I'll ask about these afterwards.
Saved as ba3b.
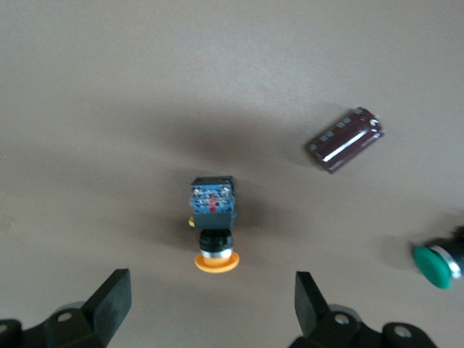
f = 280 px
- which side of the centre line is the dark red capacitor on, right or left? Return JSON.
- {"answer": "right"}
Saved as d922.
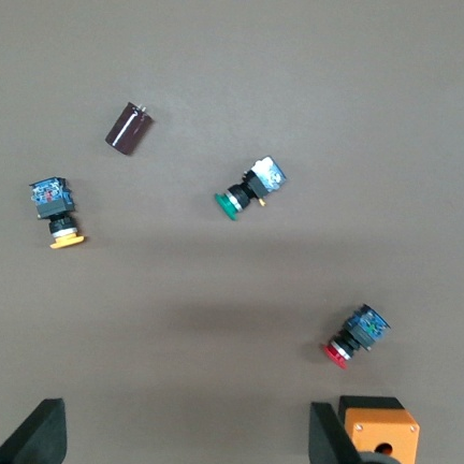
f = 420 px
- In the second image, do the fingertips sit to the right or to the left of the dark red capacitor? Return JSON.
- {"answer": "right"}
